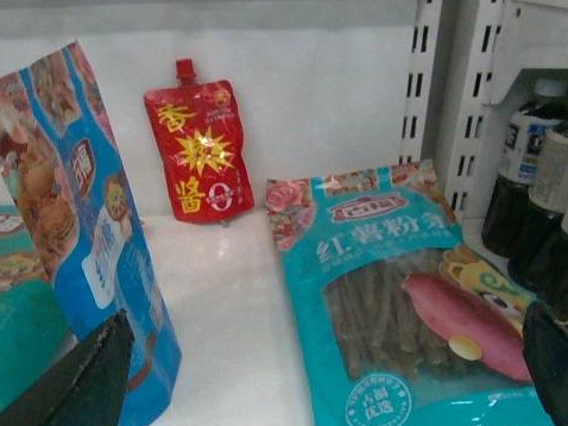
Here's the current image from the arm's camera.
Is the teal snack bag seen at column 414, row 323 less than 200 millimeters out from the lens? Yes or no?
No
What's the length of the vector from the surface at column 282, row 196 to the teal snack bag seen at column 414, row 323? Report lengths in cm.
Around 25 centimeters
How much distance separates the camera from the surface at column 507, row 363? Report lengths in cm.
Around 30 centimeters
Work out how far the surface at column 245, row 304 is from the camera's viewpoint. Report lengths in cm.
Around 42 centimeters
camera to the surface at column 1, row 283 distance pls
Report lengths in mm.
Around 358 millimeters
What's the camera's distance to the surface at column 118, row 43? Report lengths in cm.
Around 48 centimeters
